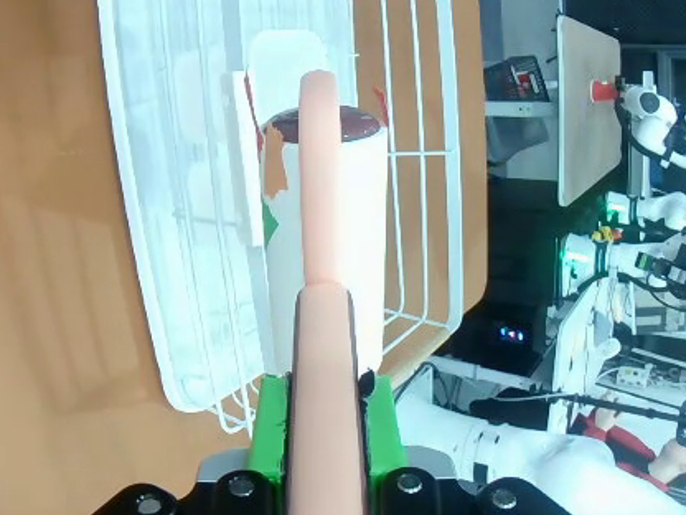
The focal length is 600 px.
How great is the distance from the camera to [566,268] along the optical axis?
1.92 metres

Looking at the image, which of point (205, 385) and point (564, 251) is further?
point (564, 251)

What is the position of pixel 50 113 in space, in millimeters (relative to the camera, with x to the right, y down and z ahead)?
(-205, -102, 377)

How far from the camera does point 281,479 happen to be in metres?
0.11

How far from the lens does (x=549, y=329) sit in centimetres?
196.1

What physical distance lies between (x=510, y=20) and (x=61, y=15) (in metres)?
3.67

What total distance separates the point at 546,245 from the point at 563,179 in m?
0.27

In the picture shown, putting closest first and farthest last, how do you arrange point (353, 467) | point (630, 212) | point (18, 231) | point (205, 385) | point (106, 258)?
1. point (353, 467)
2. point (18, 231)
3. point (106, 258)
4. point (205, 385)
5. point (630, 212)

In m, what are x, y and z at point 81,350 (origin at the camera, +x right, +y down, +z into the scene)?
(-0.198, 0.071, 0.420)

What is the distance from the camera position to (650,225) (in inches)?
97.66

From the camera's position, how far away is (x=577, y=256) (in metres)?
1.92

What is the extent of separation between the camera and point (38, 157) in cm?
37.5

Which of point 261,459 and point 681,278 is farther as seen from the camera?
point 681,278

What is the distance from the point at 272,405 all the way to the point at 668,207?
8.988ft

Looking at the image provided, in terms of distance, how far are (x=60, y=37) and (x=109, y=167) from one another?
0.349 ft

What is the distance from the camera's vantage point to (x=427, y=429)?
39.20 inches

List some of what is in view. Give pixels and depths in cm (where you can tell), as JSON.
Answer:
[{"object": "roller", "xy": [325, 185]}, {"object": "rack", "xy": [149, 177], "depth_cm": 45.3}]

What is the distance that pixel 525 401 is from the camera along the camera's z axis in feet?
6.67
